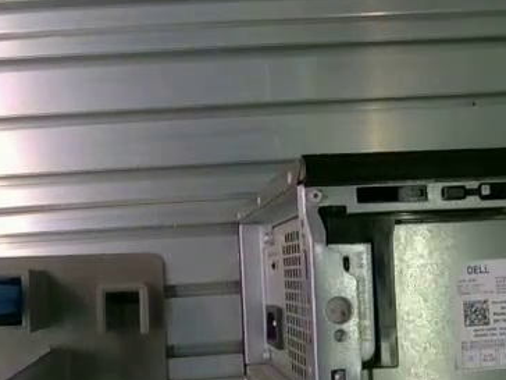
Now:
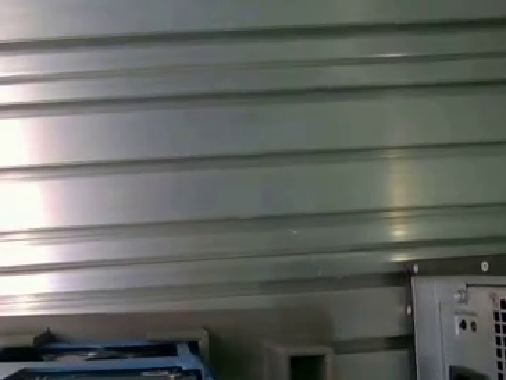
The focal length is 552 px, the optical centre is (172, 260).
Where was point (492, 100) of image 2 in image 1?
[323, 61]
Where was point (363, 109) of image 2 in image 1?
[200, 69]
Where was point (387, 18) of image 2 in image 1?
out of view
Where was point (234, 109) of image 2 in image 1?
[78, 70]
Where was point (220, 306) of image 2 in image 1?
[63, 253]
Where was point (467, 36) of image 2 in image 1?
[300, 1]
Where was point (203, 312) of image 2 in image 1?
[46, 257]
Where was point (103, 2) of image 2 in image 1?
out of view
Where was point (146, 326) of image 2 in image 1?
out of view
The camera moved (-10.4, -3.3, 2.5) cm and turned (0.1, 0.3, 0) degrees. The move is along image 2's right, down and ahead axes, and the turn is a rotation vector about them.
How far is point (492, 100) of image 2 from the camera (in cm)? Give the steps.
Same point in image 1: (323, 61)
Lens distortion: small
Without the rotation = (323, 61) rotated by (-0.1, -0.3, 0) degrees = (320, 62)
Parallax in x = 320 − 492 = -172 px
Pixels from centre = 320 − 172 = 148 px
Depth = (focal length × move right − pixels from centre × move ahead) / parallax = (552 × (-10.4) − 148 × 2.5) / (-172) = (-5740.8 − 370) / (-172) = -6110.8 / (-172) = 35.5 cm
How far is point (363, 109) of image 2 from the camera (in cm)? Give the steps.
Same point in image 1: (200, 69)
Lens distortion: small
Without the rotation = (200, 69) rotated by (-0.1, -0.3, 0) degrees = (197, 70)
Parallax in x = 197 − 363 = -166 px
Pixels from centre = 197 − 172 = 25 px
Depth = (focal length × move right − pixels from centre × move ahead) / parallax = (552 × (-10.4) − 25 × 2.5) / (-166) = (-5740.8 − 62.5) / (-166) = -5803.3 / (-166) = 35.0 cm
